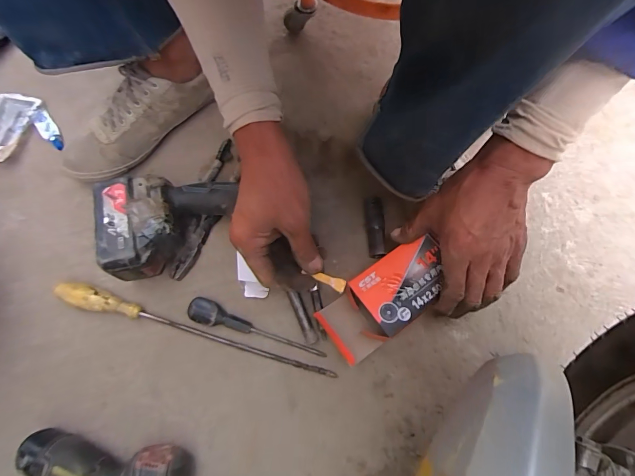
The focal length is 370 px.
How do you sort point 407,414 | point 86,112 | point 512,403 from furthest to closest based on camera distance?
point 86,112
point 407,414
point 512,403

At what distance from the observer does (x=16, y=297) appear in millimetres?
477

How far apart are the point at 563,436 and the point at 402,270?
240mm

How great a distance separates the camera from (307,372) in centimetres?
44.2

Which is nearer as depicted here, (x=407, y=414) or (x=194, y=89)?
(x=407, y=414)

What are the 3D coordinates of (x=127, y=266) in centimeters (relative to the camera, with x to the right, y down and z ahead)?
(-21.0, 3.1, 40.5)

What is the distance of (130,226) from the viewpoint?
0.411 m

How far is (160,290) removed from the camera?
0.482 meters

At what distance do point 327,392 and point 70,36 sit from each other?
470mm

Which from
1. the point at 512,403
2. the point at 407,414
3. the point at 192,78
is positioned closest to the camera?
the point at 512,403

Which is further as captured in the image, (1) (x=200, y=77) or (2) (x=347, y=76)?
(2) (x=347, y=76)

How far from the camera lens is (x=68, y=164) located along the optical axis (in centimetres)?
48.9

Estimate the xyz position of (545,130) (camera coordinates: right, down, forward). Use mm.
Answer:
(190, -90, 306)

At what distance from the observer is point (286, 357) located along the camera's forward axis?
444 mm

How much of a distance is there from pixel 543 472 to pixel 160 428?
1.314 ft

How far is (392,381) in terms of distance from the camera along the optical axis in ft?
1.417

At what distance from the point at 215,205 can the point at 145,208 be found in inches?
3.09

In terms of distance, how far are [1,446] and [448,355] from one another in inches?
21.39

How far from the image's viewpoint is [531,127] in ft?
1.012

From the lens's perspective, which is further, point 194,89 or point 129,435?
point 194,89

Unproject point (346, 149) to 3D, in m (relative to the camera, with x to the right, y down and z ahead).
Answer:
(0.042, -0.127, 0.527)

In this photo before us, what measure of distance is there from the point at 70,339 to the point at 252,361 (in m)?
0.233

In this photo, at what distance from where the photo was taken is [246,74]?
0.312 m
